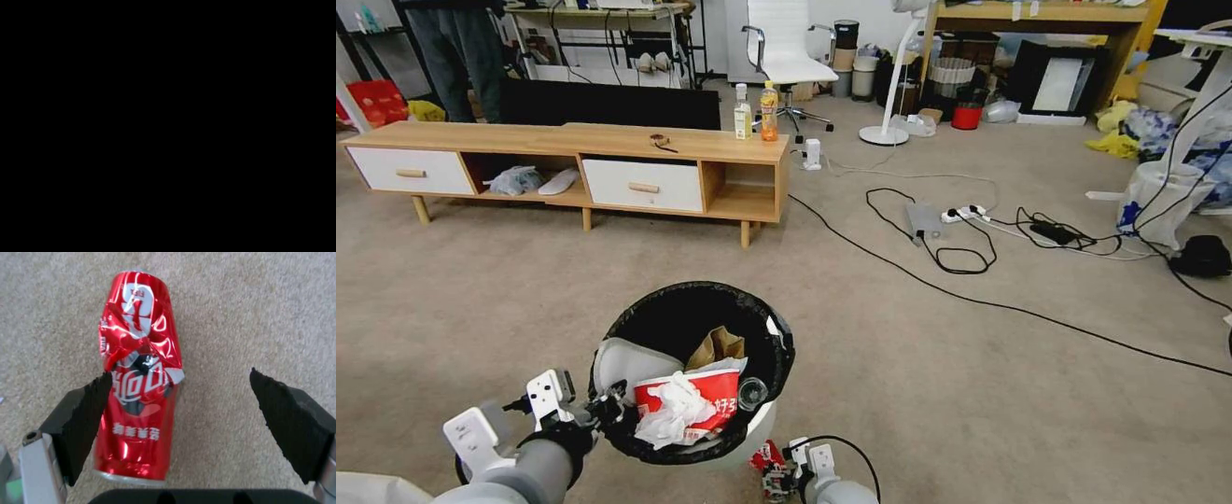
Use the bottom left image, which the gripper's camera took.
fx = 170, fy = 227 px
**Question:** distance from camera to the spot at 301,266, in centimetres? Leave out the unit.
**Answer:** 19.9

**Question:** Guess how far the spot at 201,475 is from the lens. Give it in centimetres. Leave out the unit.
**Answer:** 14.9

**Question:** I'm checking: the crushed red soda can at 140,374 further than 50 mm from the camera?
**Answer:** yes

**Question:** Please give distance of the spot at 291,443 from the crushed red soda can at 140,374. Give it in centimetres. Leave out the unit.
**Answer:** 9.5

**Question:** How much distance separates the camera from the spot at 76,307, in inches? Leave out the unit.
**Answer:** 8.1

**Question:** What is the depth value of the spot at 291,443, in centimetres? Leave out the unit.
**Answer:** 8.6

